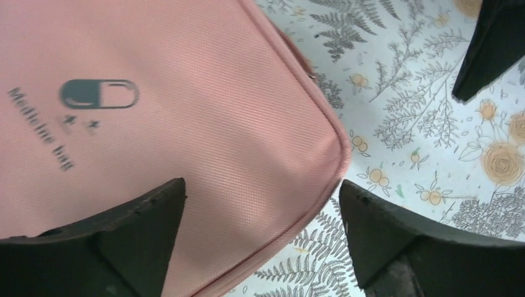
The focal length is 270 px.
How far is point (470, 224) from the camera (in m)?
0.250
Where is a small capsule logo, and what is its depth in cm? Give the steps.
Location: (86, 94)
Edges: (59, 94), (138, 94)
Apparent size = 138 − 59 = 79 px
Real size ≈ 4.3 cm
Distance = focal length × real size ÷ apparent size = 270 × 4.3 ÷ 79 = 14.7 cm
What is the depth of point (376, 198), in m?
0.111
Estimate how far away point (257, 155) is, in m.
0.153
